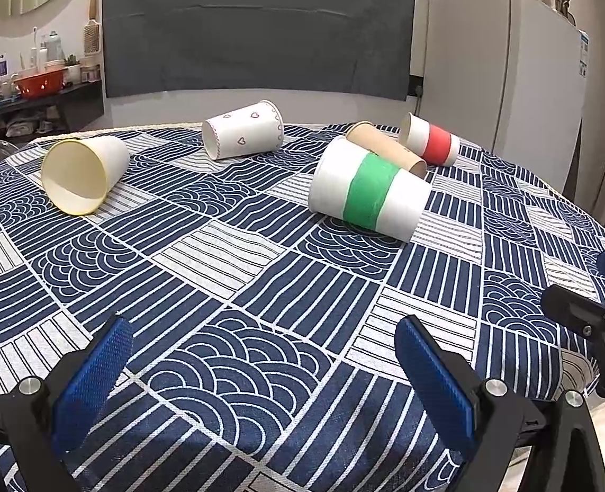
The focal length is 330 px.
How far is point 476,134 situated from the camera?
0.91 metres

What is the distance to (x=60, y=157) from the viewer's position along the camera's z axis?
228mm

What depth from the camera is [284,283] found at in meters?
0.21

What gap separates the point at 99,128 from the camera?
0.98m

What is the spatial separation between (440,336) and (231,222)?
0.19 m

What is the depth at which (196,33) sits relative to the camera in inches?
35.04

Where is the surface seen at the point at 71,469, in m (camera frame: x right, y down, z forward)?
(-0.091, 0.097, 0.086)

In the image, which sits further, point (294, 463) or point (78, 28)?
point (78, 28)

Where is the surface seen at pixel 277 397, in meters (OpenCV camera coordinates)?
(-0.010, 0.071, 0.141)

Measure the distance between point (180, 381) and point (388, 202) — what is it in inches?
7.43

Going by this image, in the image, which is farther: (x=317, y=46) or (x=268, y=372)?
(x=317, y=46)

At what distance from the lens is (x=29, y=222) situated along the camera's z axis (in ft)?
0.74

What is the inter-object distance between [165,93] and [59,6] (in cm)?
57.9

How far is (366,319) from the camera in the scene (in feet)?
0.63

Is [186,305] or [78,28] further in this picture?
[78,28]

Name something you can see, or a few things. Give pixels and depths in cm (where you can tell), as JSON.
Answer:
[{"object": "green band", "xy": [369, 191]}, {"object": "plain white cup", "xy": [86, 181], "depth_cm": 25.4}, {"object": "red-banded cup", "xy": [430, 140], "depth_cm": 44.4}, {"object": "heart-print cup", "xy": [244, 137], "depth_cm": 38.1}, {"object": "blue patterned tablecloth", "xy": [210, 284], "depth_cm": 20.3}, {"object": "brown cup", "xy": [387, 149], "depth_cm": 33.0}]

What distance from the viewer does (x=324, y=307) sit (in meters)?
0.20

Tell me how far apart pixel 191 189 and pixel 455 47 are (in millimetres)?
1099
